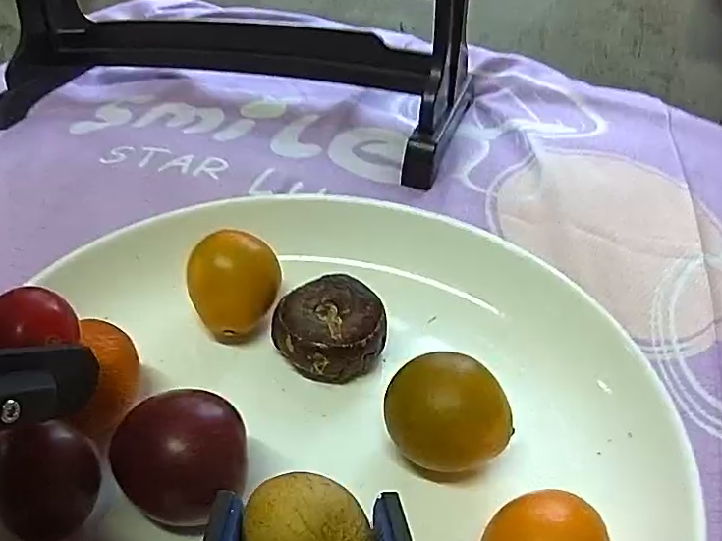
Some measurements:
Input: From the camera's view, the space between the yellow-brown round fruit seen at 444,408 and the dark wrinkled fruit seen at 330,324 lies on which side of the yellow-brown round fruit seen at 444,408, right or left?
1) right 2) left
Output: 2)
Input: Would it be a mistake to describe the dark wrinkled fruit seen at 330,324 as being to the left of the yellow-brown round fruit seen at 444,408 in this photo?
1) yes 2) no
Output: 2)
